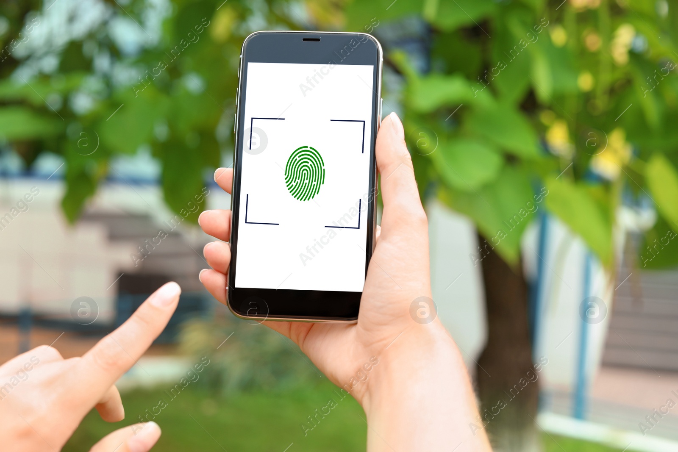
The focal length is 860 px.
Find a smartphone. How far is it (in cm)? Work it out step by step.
Location: (304, 176)
Endpoints: (294, 320), (315, 33)
Span in pixels = sqrt((315 - 294)^2 + (320 - 33)^2) = 288 px
Real span ≈ 14.2 cm
Distance from the camera = focal length * real span / span in pixels = 860 * 14.2 / 288 = 42.4 cm
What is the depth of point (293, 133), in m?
0.42
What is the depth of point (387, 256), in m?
0.41
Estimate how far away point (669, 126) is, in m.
0.47
